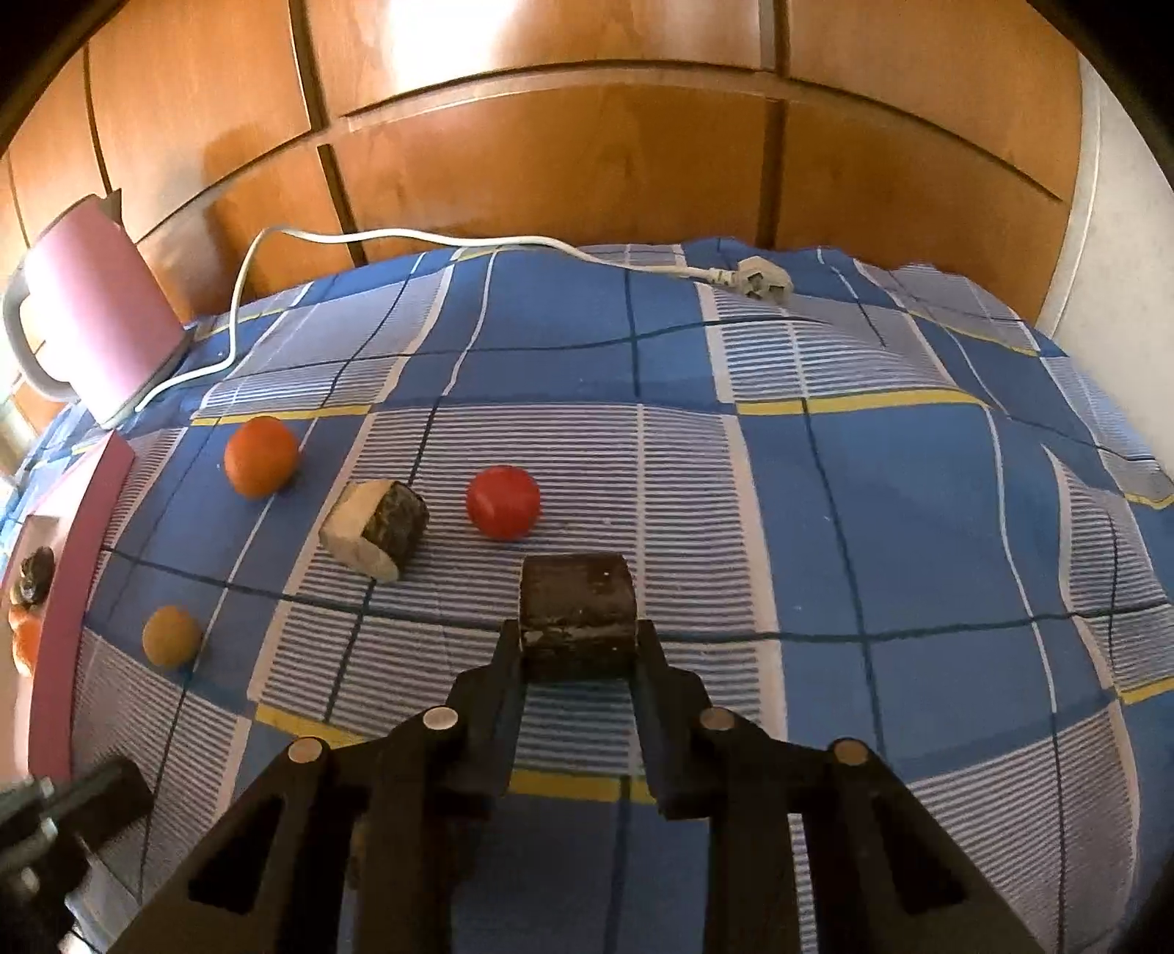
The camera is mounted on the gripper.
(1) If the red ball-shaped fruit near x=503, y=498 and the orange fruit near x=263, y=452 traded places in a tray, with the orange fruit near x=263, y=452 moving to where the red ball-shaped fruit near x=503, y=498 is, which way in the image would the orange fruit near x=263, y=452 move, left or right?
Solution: right
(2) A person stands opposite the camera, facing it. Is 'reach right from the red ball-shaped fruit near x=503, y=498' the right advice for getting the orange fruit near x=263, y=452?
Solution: yes
